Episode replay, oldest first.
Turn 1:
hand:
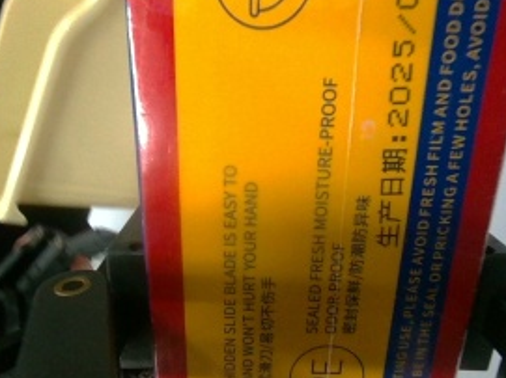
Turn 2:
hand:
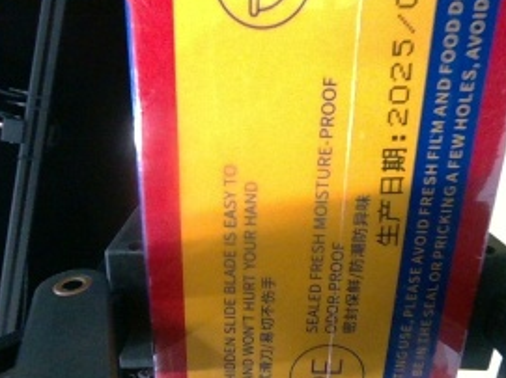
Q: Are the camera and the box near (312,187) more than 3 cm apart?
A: Yes
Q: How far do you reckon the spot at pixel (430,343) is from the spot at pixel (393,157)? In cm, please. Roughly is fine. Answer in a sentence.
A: Measured in 3D, the distance from the spot at pixel (430,343) to the spot at pixel (393,157) is 4 cm.
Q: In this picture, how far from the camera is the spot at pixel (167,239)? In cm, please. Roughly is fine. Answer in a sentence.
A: The spot at pixel (167,239) lies at roughly 7 cm from the camera.
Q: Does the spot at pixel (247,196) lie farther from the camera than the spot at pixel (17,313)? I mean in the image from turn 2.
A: No
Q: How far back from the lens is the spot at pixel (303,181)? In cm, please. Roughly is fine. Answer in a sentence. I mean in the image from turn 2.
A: Seen from the camera, the spot at pixel (303,181) lies at a depth of 6 cm.
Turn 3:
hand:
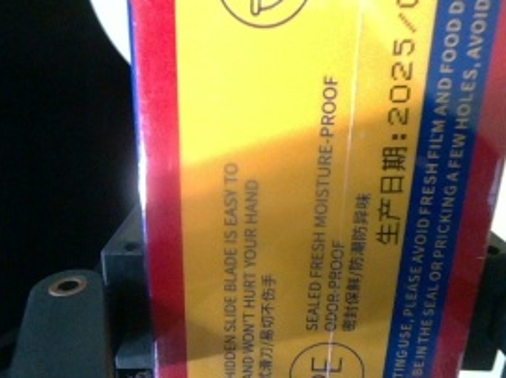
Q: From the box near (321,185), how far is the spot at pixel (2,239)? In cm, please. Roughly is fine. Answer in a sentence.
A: The box near (321,185) and the spot at pixel (2,239) sit about 87 cm from each other.
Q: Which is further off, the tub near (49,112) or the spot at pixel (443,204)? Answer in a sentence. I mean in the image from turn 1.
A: Out of the tub near (49,112) and the spot at pixel (443,204), the one further from the camera is the tub near (49,112).
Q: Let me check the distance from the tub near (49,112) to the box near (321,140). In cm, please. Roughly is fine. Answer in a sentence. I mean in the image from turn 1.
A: The estimated distance from the box near (321,140) to the tub near (49,112) is 26 cm.
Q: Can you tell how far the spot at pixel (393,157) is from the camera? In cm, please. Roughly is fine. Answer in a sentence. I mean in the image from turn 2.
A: In camera coordinates, the spot at pixel (393,157) has a depth of 6 cm.
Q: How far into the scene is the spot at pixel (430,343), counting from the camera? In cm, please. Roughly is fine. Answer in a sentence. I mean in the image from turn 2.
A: The scene depth at the spot at pixel (430,343) is 7 cm.
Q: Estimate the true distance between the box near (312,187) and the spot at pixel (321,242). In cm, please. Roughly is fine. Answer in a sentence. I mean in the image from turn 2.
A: Taking depth into account, the box near (312,187) and the spot at pixel (321,242) are 1 cm apart.
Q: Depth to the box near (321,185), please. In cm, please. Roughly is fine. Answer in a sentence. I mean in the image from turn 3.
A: The range from the camera to the box near (321,185) is 6 cm.
